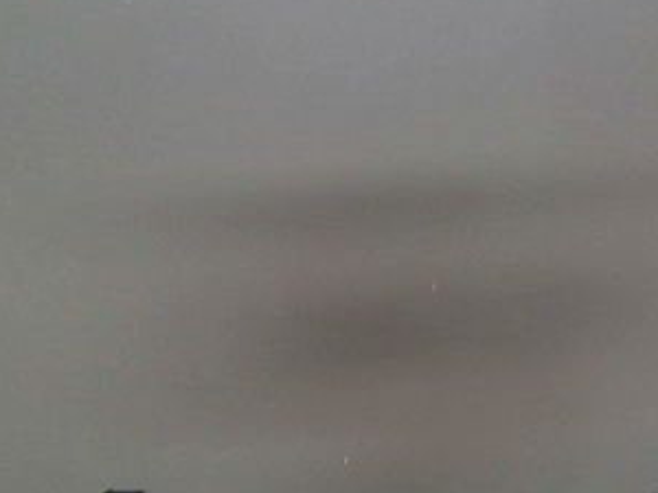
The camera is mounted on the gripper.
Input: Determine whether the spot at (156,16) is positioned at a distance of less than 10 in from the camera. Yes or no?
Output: no
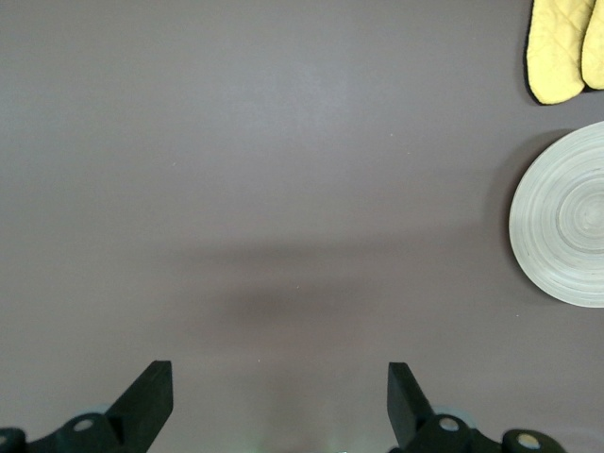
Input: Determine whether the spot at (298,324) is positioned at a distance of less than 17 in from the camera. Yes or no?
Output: no
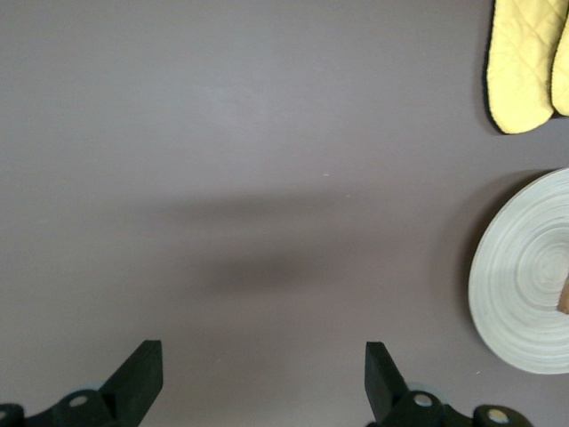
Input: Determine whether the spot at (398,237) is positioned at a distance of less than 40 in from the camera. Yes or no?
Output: yes
